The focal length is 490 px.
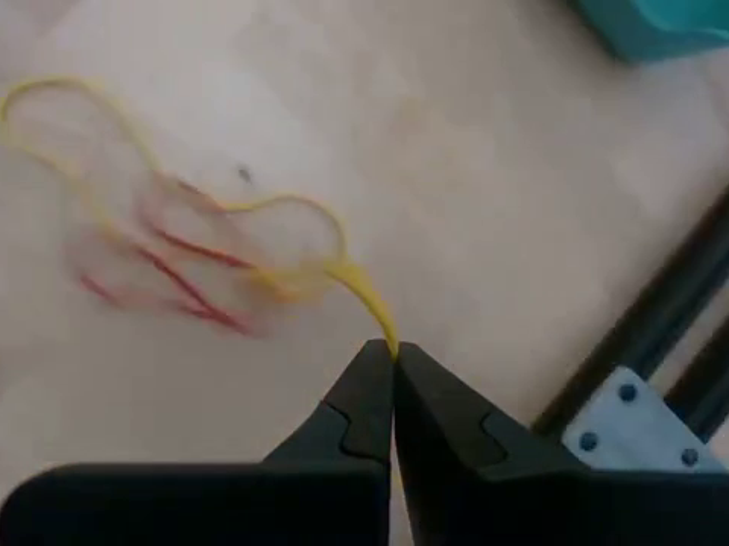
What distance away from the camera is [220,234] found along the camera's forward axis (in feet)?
0.694

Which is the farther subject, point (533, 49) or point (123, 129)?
point (533, 49)

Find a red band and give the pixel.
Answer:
(158, 273)

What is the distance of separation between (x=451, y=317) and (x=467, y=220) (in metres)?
0.047

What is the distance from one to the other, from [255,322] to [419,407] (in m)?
0.150

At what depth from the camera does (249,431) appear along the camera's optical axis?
22.1 centimetres

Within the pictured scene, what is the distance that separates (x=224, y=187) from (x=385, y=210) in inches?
2.84

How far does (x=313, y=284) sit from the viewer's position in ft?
0.730

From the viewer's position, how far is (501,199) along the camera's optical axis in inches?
9.44

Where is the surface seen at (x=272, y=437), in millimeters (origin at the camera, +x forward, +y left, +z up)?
(224, 42, -75)

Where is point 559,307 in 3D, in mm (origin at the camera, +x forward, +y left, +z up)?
(252, -98, -17)

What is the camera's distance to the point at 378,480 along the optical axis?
36 millimetres

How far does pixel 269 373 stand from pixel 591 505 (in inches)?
7.71

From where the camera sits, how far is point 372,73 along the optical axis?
0.221 m

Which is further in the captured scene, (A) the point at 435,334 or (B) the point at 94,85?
(A) the point at 435,334

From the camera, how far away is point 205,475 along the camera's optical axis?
35mm

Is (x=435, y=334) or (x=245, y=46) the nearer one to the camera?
(x=245, y=46)

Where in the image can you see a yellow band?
(249, 205)

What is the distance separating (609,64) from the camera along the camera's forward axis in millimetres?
247
